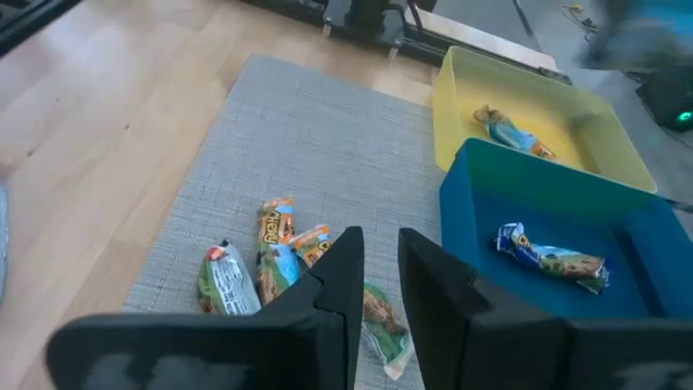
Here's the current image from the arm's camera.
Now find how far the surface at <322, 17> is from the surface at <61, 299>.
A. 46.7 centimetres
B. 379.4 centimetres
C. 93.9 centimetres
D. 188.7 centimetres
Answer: A
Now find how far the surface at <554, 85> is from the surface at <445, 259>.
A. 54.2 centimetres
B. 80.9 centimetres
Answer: A
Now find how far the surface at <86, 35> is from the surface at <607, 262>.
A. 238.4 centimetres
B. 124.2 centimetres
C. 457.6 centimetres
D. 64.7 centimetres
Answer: D
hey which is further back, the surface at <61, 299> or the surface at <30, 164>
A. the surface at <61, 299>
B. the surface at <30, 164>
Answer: B
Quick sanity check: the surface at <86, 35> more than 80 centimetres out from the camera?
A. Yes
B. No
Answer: B
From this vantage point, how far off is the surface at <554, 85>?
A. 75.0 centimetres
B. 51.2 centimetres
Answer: B
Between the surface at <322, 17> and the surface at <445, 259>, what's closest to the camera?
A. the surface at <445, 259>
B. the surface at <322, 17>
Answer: A
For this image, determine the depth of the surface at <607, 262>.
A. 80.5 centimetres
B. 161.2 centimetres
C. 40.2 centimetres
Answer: C
